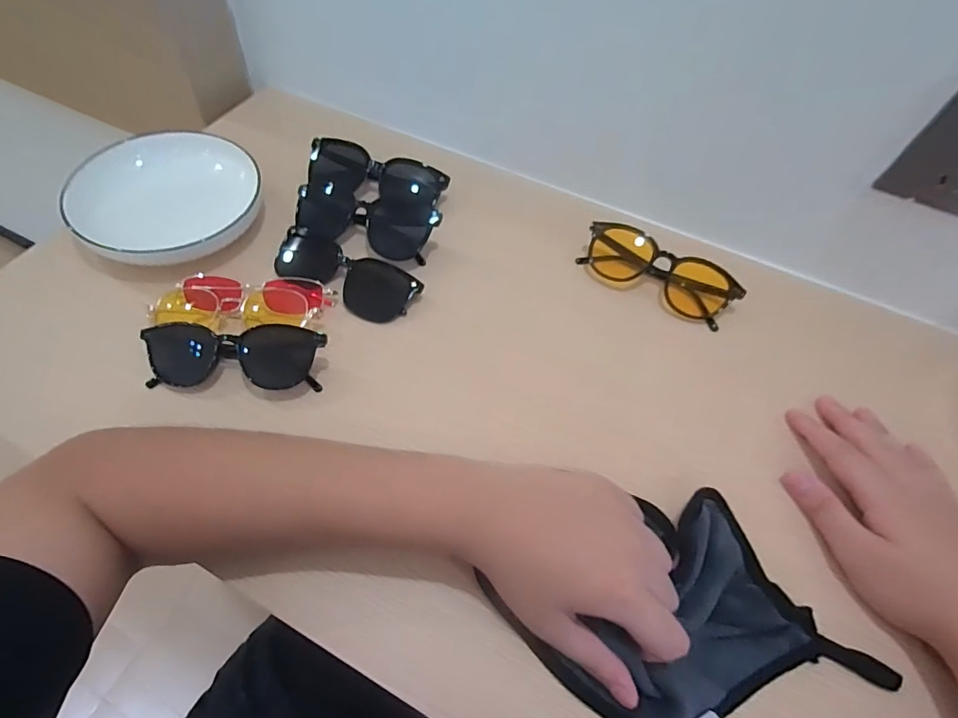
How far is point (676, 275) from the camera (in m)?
0.421
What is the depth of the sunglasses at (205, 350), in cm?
37.6
